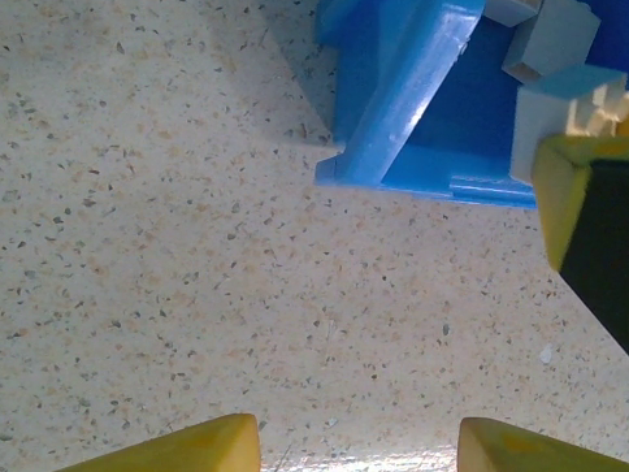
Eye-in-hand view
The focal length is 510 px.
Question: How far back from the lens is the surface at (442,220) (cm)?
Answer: 23.2 centimeters

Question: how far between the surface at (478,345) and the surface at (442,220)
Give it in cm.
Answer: 6.5 centimeters

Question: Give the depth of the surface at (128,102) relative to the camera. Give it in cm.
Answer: 19.4 centimeters

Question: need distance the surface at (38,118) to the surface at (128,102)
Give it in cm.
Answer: 3.1 centimeters

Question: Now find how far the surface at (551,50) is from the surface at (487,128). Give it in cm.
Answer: 4.2 centimeters

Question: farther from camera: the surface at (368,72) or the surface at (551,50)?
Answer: the surface at (551,50)

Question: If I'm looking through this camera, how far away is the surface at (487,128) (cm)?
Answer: 23.3 centimeters

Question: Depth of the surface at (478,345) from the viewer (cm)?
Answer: 24.2 centimeters

